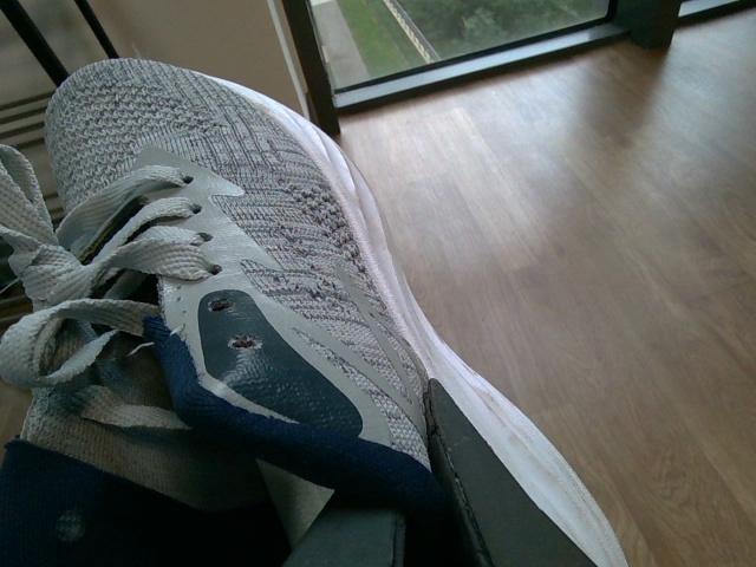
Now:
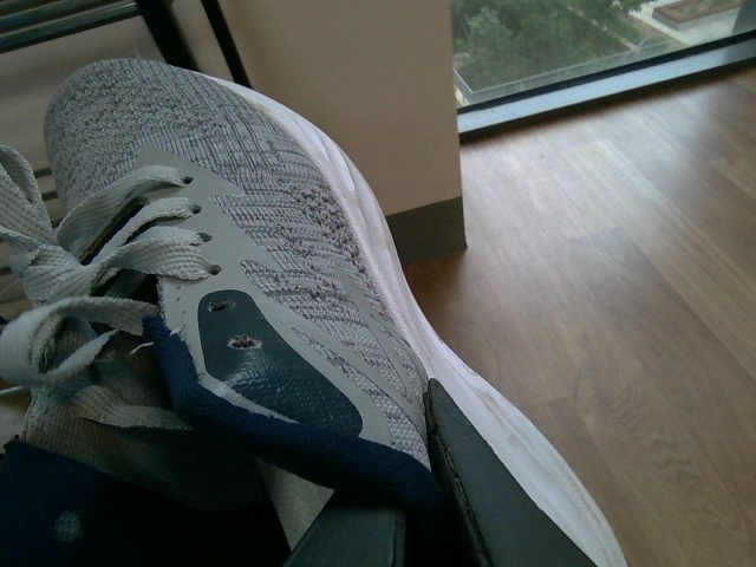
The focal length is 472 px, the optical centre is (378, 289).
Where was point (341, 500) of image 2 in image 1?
on the gripper
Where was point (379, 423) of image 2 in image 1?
on the gripper
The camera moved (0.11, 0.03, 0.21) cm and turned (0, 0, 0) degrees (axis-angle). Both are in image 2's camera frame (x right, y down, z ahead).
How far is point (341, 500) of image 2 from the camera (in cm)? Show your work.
In image 1: it moves with the camera, so can't triangulate
Estimated depth ~ 6.2 cm
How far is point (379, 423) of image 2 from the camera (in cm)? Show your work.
In image 1: it moves with the camera, so can't triangulate
Estimated depth ~ 7.1 cm
